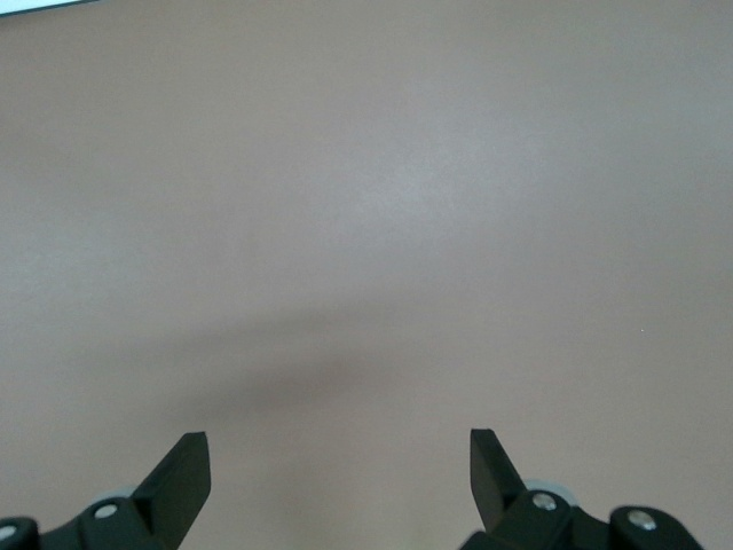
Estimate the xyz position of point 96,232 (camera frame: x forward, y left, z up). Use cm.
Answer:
(62.7, 38.9, 6.4)

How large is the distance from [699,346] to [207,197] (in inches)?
29.30

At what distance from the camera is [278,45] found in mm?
605

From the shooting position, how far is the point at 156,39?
23.78 inches

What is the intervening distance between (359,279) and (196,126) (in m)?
0.31

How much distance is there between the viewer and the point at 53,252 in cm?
62.8

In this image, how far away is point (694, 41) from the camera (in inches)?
23.88

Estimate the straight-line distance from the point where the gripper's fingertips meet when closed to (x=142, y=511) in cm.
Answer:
7.0

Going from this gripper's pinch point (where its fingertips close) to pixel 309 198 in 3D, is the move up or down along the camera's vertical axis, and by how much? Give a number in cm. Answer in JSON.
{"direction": "up", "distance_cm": 17.0}

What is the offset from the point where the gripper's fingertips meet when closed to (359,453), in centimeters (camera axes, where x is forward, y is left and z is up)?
(49.4, 0.5, -20.3)

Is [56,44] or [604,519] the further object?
[604,519]

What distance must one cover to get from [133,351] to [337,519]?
1.293 ft

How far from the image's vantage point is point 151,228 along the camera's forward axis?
62.7 cm

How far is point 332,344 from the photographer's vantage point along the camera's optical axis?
643 mm

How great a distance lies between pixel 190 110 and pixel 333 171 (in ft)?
0.71

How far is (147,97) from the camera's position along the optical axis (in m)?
0.61

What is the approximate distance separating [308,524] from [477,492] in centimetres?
62.3

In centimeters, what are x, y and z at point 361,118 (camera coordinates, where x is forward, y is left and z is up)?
(61.5, 1.1, 22.0)

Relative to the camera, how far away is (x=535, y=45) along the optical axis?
607 mm

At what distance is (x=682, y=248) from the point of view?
631mm

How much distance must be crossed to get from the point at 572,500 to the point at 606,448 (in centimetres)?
9.4

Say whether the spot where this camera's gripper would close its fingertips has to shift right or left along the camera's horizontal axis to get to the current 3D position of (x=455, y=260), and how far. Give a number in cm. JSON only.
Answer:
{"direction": "right", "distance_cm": 13.3}

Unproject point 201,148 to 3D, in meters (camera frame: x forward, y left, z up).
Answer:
(0.618, 0.236, 0.180)
